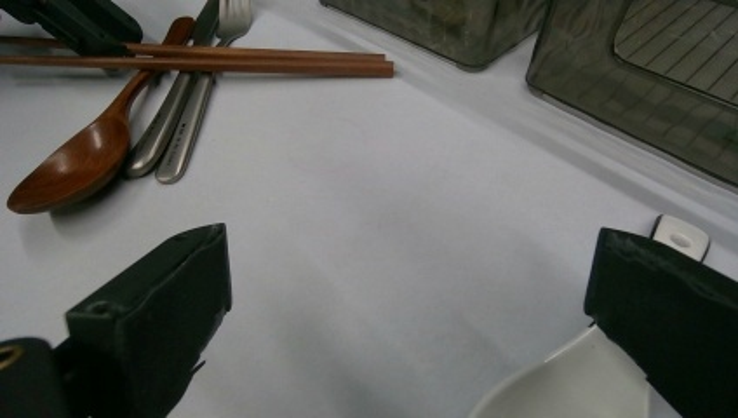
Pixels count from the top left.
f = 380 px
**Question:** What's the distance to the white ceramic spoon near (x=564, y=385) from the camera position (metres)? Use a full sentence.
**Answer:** The z-distance from the camera to the white ceramic spoon near (x=564, y=385) is 0.106 metres.

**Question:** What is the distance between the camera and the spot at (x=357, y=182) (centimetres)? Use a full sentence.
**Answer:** In camera coordinates, the spot at (x=357, y=182) has a depth of 16.9 centimetres.

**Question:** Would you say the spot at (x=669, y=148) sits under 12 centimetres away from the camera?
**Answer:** nope

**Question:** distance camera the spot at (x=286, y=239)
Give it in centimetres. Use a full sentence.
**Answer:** The spot at (x=286, y=239) appears at a camera distance of 15.3 centimetres.

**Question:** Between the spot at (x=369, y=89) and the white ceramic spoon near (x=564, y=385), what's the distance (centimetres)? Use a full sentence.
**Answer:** The straight-line distance between the spot at (x=369, y=89) and the white ceramic spoon near (x=564, y=385) is 16.5 centimetres.

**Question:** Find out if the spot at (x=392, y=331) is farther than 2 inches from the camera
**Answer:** yep

